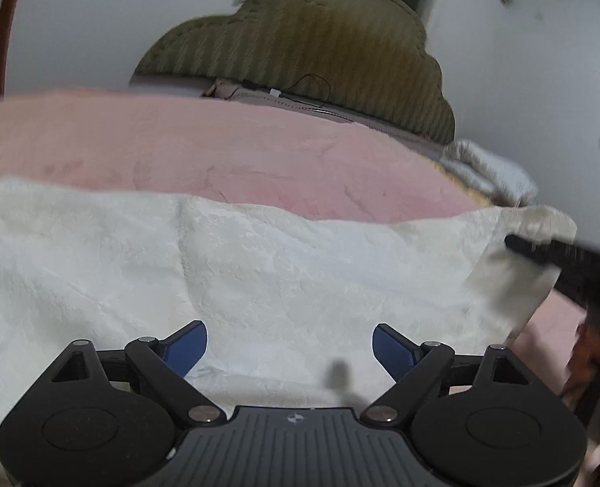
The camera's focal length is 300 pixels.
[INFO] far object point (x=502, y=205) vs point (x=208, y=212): point (x=502, y=205)
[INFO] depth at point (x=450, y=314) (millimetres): 242
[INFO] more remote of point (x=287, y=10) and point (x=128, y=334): point (x=287, y=10)
